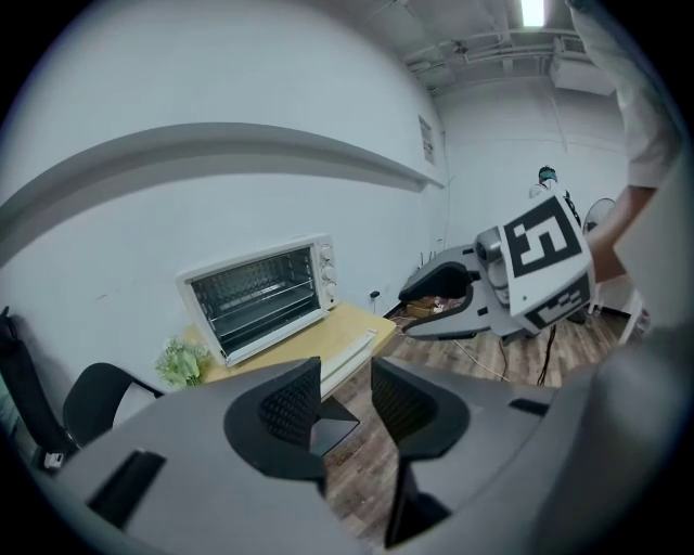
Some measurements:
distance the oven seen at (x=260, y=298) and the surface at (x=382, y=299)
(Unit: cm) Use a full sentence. A string stretched from the oven seen at (x=260, y=298) to the surface at (x=382, y=299) would measure 117.1 centimetres.
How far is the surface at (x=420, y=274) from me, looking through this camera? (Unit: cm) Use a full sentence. The camera is separated from the surface at (x=420, y=274) by 20.7 centimetres.
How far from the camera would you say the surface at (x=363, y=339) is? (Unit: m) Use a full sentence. The distance from the camera to the surface at (x=363, y=339) is 0.367 metres.
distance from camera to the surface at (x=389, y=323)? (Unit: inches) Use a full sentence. From the lens, the surface at (x=389, y=323) is about 19.3 inches away.
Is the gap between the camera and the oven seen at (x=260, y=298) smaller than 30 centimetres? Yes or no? no
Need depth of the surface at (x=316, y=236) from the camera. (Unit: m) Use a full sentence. Looking through the camera, the surface at (x=316, y=236) is about 0.474 metres away.
